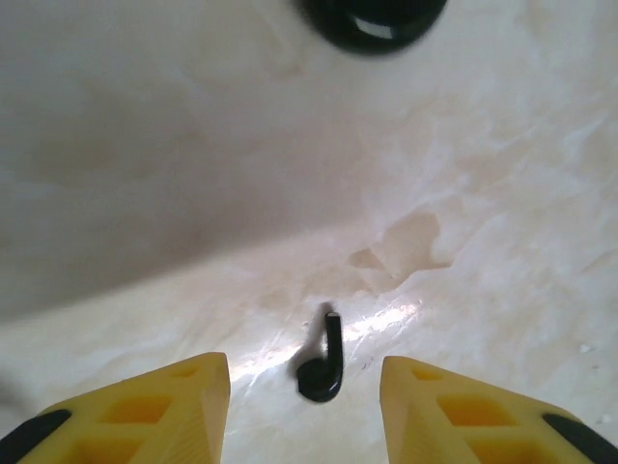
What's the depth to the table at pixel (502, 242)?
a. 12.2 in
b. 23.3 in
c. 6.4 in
c
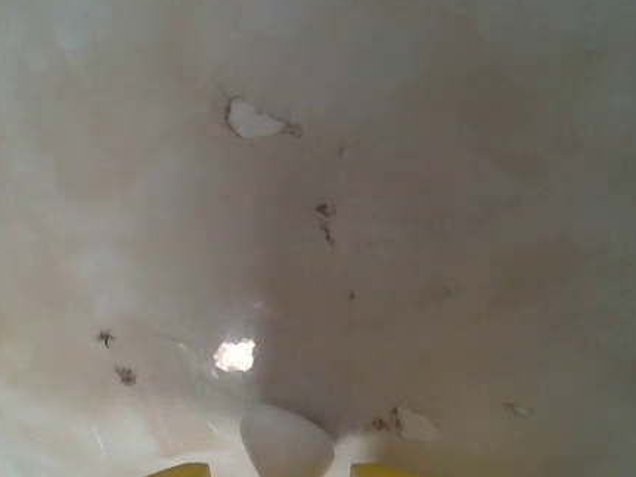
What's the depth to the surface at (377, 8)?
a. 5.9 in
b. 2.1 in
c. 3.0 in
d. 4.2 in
c
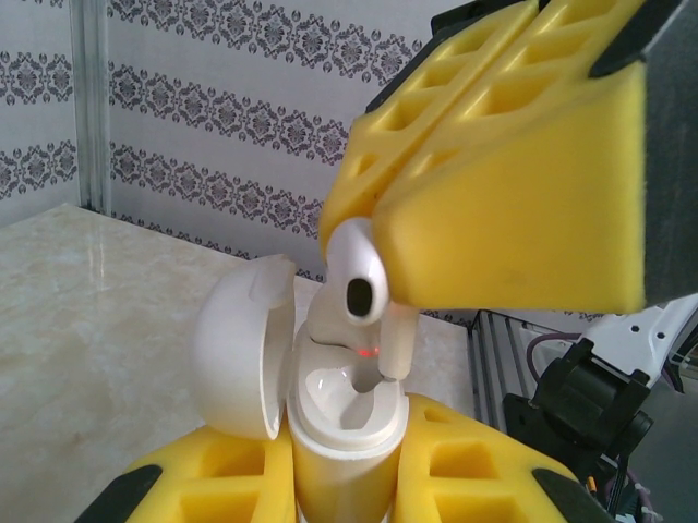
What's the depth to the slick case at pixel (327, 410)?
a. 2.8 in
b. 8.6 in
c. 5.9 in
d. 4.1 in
a
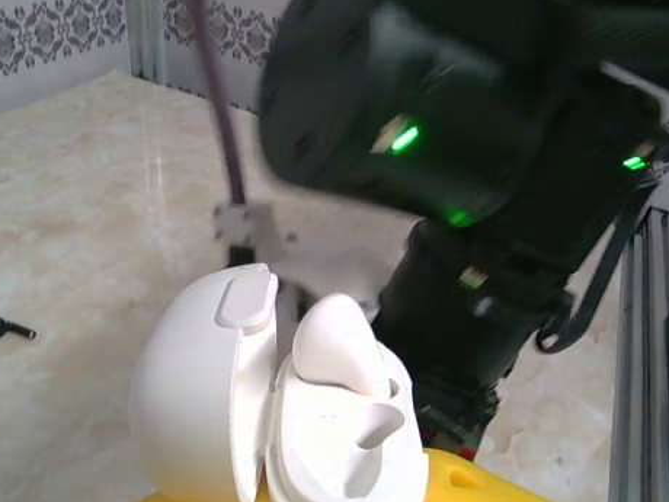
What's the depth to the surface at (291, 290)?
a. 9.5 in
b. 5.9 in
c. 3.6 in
a
